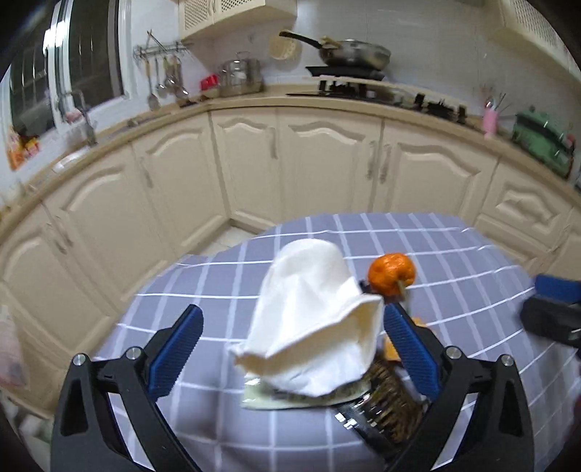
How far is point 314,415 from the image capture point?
0.108 m

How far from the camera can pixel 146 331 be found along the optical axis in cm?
15.1

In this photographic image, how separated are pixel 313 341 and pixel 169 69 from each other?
69.56 inches

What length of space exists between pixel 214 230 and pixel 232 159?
444 mm

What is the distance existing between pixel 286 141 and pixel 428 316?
83.3 centimetres

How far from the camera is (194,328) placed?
0.095 meters

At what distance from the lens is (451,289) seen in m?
0.168

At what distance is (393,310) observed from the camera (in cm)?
9.8

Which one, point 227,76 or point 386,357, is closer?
point 386,357

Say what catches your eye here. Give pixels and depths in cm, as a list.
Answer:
- orange peel [391,274]: 15.1 cm
- pale flat wrapper [269,399]: 11.5 cm
- dark shiny snack wrapper [385,410]: 9.3 cm
- pan [352,54]: 64.8 cm
- crumpled white napkin [308,319]: 9.3 cm
- blue checked tablecloth [454,261]: 19.3 cm

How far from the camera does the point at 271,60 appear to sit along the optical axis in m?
1.088

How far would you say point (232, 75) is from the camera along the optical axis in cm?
101.4

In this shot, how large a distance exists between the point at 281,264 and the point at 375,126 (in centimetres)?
68.7

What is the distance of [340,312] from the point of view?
89 millimetres

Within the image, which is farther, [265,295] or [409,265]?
[409,265]

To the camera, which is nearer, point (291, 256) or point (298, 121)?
point (291, 256)

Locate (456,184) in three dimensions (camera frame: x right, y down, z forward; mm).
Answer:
(541, -192, 569)

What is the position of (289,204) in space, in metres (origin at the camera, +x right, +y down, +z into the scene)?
(-0.012, -0.178, 1.031)
